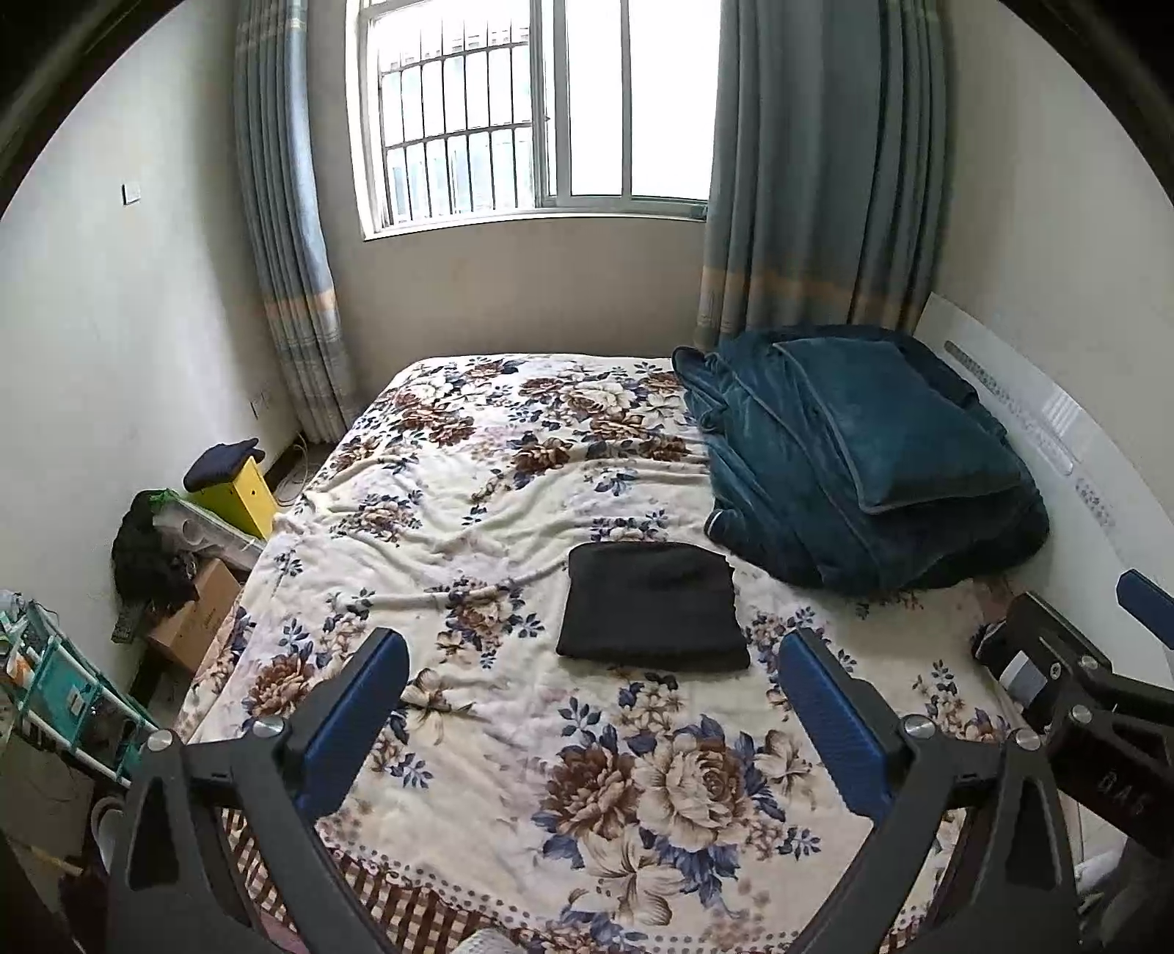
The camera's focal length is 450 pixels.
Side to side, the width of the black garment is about 0.307 metres.
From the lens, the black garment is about 0.774 metres away.
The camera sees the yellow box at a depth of 1.315 metres.
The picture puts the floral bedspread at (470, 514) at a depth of 0.982 metres.
